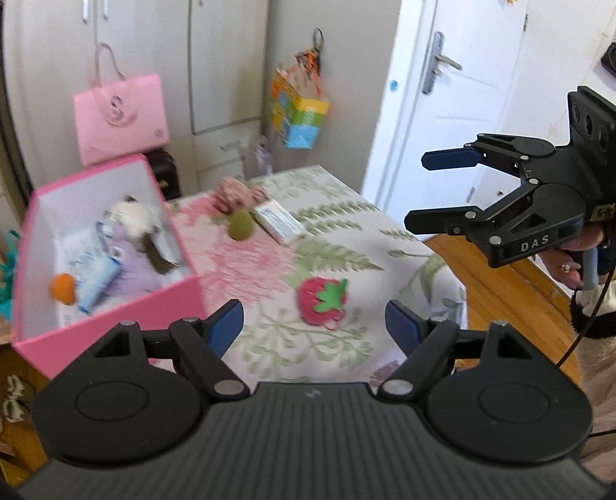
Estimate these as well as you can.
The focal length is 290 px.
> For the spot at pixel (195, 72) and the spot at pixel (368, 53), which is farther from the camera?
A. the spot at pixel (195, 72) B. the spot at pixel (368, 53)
A.
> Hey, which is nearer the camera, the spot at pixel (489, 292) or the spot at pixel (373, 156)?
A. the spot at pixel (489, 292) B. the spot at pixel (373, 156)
B.
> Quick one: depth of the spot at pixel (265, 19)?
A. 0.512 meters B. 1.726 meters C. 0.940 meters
C.
